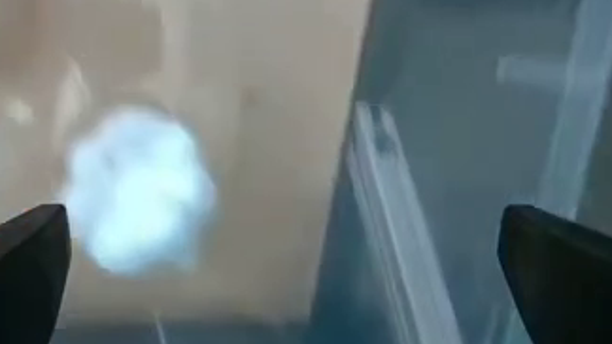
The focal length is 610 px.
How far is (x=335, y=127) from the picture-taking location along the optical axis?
304 millimetres

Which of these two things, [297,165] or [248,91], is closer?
[248,91]

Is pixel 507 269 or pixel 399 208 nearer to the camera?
pixel 507 269

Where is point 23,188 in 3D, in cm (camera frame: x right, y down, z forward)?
(-11.8, 0.7, 24.5)

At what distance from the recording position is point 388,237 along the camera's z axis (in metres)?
0.291

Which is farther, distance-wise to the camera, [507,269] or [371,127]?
[371,127]

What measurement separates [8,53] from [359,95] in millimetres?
163

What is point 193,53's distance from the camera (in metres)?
0.261

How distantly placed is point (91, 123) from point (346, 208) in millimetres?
131

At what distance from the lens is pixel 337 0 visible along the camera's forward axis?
284 millimetres

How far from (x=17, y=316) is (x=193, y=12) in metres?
0.193

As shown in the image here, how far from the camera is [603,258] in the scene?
0.089 metres

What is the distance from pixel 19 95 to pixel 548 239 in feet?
0.677

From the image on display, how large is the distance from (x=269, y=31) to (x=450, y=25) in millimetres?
99

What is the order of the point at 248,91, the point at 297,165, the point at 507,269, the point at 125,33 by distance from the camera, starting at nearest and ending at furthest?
the point at 507,269
the point at 125,33
the point at 248,91
the point at 297,165

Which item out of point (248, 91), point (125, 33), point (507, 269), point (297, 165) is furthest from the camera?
point (297, 165)

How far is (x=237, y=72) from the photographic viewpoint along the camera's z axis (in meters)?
0.272

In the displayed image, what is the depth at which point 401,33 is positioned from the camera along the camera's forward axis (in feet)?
0.999

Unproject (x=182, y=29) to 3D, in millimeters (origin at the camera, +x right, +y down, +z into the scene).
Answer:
(-53, -61, 255)

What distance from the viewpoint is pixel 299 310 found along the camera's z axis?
326 mm

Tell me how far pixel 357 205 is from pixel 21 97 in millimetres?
163

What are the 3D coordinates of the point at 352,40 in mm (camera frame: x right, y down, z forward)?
(21, -63, 294)

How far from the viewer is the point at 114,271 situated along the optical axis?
273 mm
